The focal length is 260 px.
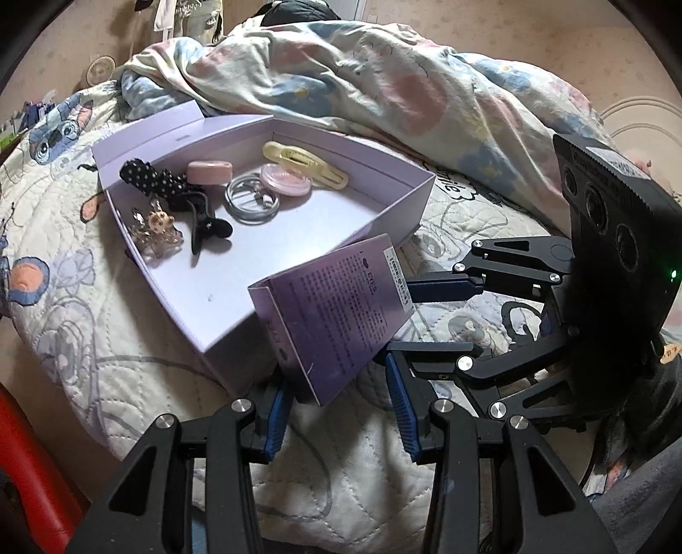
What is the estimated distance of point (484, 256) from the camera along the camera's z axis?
0.495 feet

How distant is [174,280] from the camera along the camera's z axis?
0.17 metres

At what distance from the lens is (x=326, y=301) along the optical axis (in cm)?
9.6

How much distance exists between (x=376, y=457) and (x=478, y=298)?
171mm

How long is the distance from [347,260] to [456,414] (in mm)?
73

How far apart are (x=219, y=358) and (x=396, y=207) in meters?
0.14

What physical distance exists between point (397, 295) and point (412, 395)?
6.1 centimetres

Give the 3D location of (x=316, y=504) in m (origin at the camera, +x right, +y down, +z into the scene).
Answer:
(-0.012, 0.108, 0.098)

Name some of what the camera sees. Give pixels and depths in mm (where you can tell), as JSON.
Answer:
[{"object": "coiled white cable", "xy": [252, 200]}, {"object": "yellow hair clip", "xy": [305, 164], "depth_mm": 260}, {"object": "rumpled floral duvet", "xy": [383, 85], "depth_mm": 357}, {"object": "pink case", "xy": [209, 171], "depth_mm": 213}, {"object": "white quilted bedspread", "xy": [85, 298]}, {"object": "black dotted hairband", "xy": [154, 181], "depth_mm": 179}]

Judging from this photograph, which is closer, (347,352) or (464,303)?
(347,352)

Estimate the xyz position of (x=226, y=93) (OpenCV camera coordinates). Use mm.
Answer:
(-237, -411, 398)

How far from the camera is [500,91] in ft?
1.10

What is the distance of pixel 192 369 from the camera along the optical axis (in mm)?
129

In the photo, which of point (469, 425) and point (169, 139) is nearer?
point (469, 425)

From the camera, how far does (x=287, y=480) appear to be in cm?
10.3

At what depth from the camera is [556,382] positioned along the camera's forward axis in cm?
7.7

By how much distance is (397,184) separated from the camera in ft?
0.77

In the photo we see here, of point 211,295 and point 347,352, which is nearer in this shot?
point 347,352
